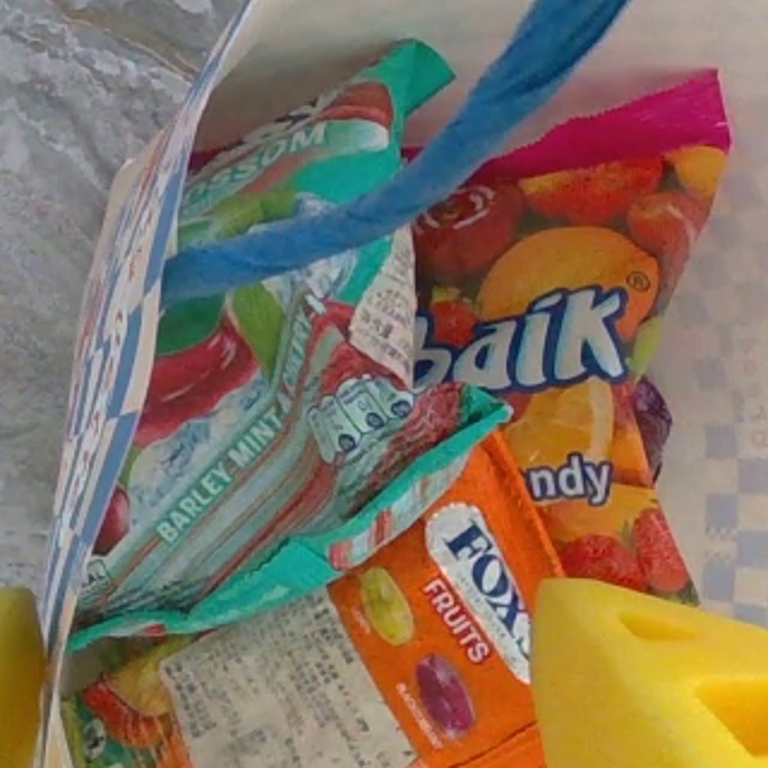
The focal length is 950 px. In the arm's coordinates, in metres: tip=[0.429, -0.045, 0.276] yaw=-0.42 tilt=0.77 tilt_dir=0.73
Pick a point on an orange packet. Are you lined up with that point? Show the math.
Orange packet: pixel (361, 716)
Spot straight below the gripper: (8, 550)
Offset right in the picture ≈ 0.069 m
Offset up in the picture ≈ -0.035 m
Picture right, in the arm's axes = (cos(yaw), sin(yaw)) = (cos(-0.42), sin(-0.42)) = (0.913, -0.408)
Picture up, in the arm's axes = (-sin(yaw), cos(yaw)) = (0.408, 0.913)
Move = offset right × picture right + offset up × picture up = 0.069 × (0.913, -0.408) + (-0.035) × (0.408, 0.913) = (0.049, -0.060) m
Goal = tip + move = (0.429, -0.045) + (0.049, -0.060) = (0.478, -0.105) m
Length of the move = √(0.049² + (-0.060)²) = 0.077 m
Lined up (within 0.02 m)? 0.077 ≥ 0.02, so no
